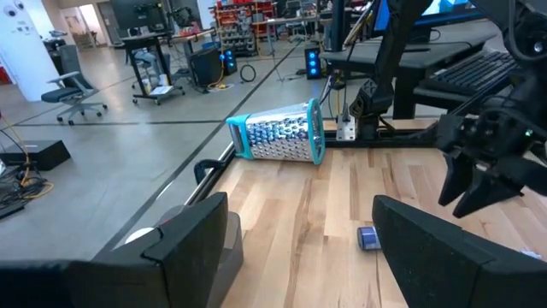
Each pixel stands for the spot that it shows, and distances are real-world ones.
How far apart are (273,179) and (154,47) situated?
13.830 feet

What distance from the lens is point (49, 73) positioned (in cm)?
467.3

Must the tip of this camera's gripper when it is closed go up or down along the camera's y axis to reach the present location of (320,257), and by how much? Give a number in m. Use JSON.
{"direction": "down", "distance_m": 0.145}

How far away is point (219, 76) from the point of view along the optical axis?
4722 mm

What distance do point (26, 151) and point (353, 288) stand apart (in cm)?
347.7

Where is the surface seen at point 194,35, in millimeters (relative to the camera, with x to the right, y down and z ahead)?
(-1301, -1937, 4397)

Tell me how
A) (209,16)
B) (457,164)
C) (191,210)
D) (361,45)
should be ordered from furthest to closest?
(209,16)
(361,45)
(457,164)
(191,210)

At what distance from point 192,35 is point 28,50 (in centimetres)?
271.9

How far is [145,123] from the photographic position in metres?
3.542

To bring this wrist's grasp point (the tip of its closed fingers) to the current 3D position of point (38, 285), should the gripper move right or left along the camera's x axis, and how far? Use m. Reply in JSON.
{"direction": "left", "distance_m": 0.041}

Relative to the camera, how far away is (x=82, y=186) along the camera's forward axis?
2405 mm

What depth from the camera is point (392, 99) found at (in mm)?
667

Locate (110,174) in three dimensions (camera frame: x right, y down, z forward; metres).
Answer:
(-1.527, 0.158, 2.541)

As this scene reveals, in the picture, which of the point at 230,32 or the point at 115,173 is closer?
the point at 115,173

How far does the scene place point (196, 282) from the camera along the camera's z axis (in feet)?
0.254

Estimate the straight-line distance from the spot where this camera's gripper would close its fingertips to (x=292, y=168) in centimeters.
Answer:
58.6

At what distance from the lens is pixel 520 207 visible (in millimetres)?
489

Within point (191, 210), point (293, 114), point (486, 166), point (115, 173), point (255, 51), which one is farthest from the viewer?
point (255, 51)

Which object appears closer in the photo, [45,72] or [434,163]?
[434,163]

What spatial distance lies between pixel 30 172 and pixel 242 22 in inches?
165.44

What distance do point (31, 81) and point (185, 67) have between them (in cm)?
257.2

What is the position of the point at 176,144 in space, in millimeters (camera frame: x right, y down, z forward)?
(-1048, -135, 2916)

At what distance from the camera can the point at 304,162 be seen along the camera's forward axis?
70.8cm

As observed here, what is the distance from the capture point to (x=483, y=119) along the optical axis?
34.4 cm

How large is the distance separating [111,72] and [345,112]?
19.917ft

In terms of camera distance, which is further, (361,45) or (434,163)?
(361,45)

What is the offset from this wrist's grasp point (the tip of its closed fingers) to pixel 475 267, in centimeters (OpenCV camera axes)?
(3.3, 0.5, -5.1)
